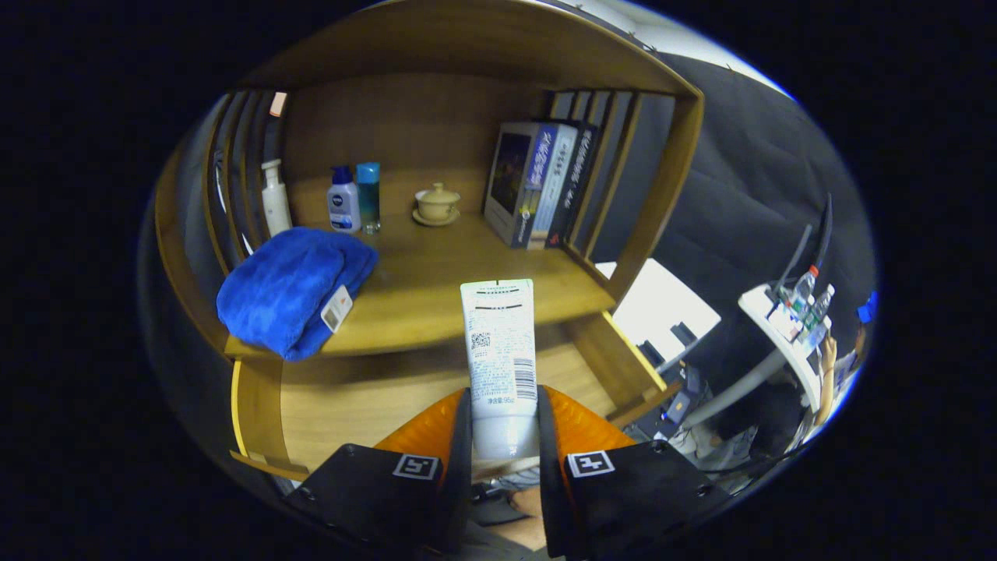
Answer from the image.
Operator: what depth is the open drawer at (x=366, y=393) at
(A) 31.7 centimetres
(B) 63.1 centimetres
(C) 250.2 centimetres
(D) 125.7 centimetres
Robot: (A)
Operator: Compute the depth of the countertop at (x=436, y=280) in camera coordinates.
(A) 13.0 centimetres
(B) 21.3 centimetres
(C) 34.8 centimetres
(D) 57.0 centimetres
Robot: (C)
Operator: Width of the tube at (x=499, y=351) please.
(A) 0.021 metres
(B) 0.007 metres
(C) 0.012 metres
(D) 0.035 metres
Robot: (D)
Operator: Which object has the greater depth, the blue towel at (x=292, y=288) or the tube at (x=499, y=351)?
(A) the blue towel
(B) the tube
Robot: (A)
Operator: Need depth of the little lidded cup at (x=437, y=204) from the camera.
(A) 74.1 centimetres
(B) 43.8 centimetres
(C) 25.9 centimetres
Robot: (B)
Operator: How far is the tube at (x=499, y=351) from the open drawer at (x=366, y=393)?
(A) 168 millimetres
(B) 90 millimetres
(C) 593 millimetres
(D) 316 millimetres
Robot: (D)
